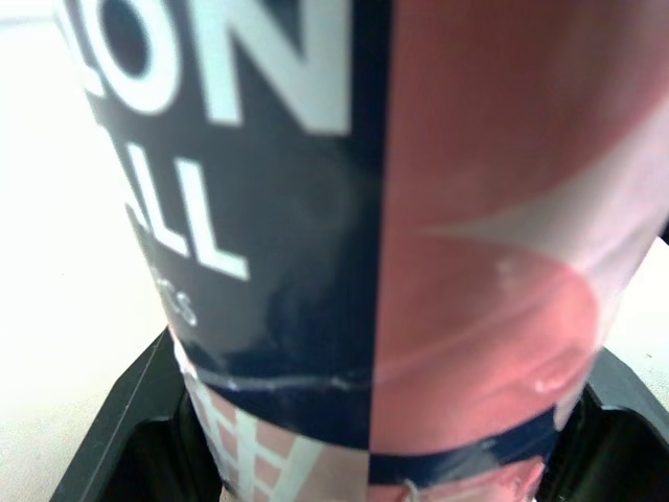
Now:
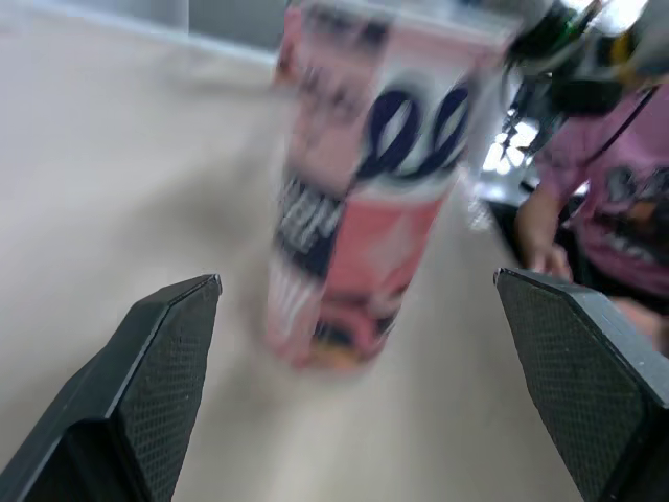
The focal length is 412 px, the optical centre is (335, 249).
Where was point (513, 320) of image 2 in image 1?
on the gripper
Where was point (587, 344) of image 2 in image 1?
on the gripper
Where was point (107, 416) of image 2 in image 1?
on the gripper
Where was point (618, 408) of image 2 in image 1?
on the gripper
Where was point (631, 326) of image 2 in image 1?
on the gripper
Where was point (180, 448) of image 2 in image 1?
on the gripper
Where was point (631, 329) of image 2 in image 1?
on the gripper
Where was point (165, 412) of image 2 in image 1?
on the gripper
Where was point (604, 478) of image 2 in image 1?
on the gripper
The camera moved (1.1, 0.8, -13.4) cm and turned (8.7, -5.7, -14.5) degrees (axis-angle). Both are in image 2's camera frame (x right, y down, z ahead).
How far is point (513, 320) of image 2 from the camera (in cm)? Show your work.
In image 1: it moves with the camera, so can't triangulate
Estimated depth ≈ 9.4 cm
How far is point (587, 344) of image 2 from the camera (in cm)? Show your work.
In image 1: it moves with the camera, so can't triangulate
Estimated depth ≈ 6.7 cm
